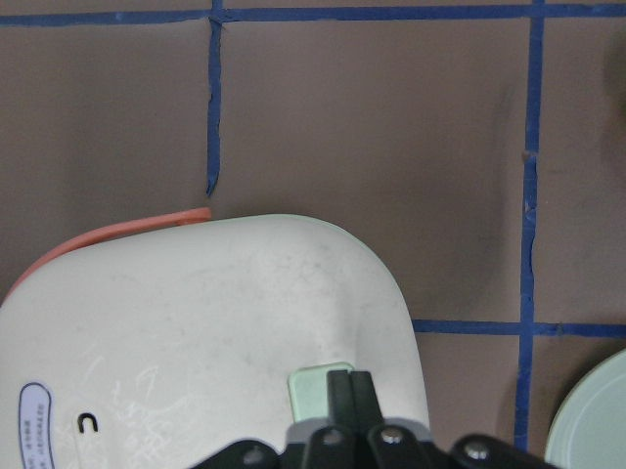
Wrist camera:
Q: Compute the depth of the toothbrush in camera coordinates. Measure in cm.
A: I don't see any toothbrush in this image.
